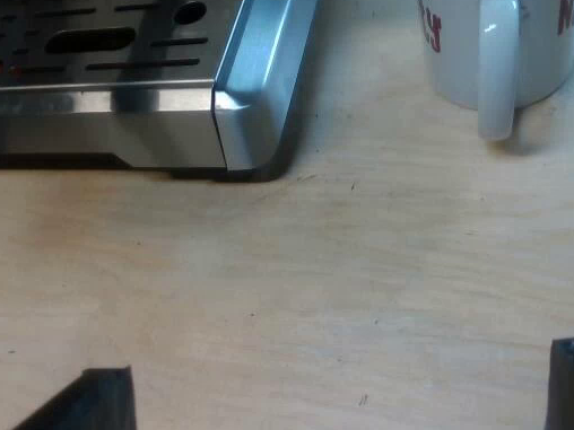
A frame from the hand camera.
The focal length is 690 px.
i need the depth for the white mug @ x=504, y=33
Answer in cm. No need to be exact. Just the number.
30
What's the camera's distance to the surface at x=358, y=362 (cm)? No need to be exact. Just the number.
30
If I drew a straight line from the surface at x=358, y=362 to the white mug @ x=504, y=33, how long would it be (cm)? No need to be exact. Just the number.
16
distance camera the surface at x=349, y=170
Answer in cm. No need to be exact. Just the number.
37
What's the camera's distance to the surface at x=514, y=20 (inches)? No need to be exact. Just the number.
12
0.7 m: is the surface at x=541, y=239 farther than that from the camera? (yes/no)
no
